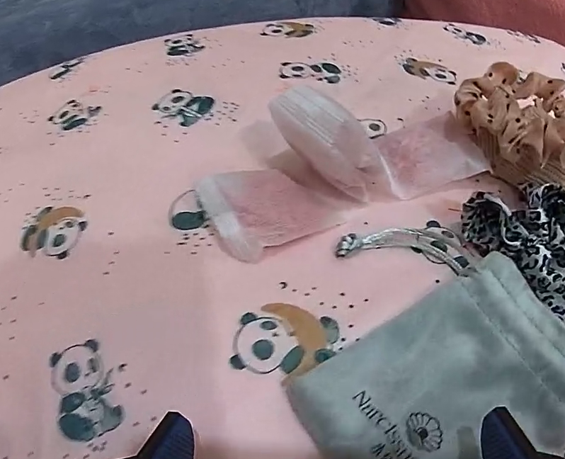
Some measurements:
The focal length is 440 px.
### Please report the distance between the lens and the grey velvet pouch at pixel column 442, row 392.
approximately 12.3 cm

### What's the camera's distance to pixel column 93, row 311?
approximately 14.7 cm

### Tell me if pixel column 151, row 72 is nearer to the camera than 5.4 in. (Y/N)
N

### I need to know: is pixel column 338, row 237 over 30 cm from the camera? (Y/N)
N

